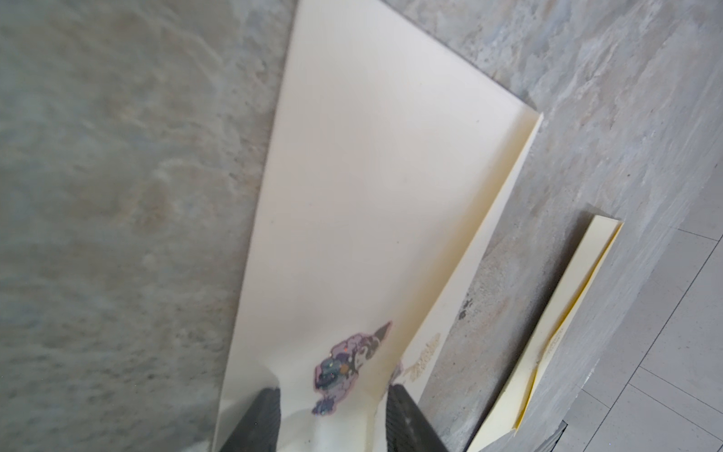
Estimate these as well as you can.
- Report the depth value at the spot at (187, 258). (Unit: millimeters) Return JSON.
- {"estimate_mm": 63}
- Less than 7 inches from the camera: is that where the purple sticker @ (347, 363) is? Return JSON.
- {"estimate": true}
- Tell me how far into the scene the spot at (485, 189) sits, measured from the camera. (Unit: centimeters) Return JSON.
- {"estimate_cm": 12.6}
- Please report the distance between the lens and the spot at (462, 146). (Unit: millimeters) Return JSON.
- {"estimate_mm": 107}
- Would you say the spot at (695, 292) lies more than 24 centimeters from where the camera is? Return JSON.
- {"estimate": true}
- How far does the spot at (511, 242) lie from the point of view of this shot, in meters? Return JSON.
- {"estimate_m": 0.164}
